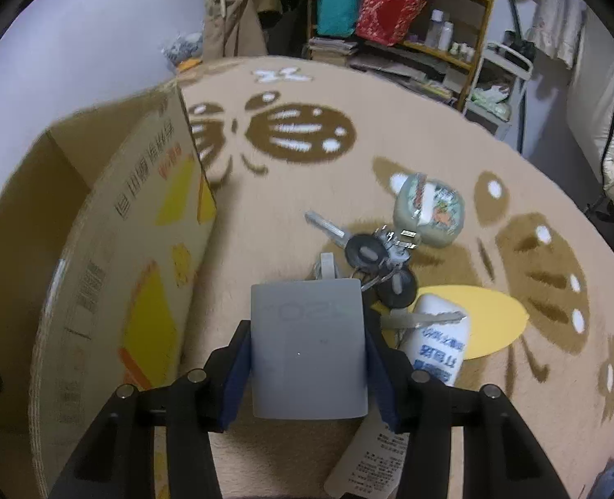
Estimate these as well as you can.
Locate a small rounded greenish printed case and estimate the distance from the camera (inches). column 430, row 213, 6.8in
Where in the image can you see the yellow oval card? column 494, row 318
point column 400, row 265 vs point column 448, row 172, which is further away Probably point column 448, row 172.
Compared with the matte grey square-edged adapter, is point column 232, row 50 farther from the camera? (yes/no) Yes
